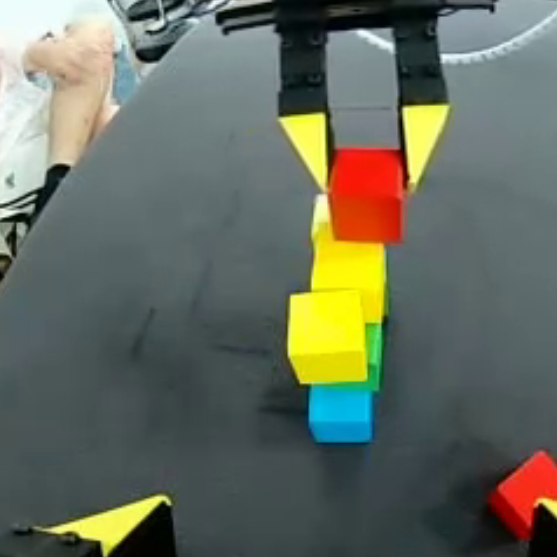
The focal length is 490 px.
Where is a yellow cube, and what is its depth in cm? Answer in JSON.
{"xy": [324, 321], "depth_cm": 20.5}
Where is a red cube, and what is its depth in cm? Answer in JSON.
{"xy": [366, 181], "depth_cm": 19.8}
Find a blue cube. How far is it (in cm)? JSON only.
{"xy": [340, 410], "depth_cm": 24.4}
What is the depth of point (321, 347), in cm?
19.9
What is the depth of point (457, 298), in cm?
31.2
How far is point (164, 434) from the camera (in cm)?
28.0
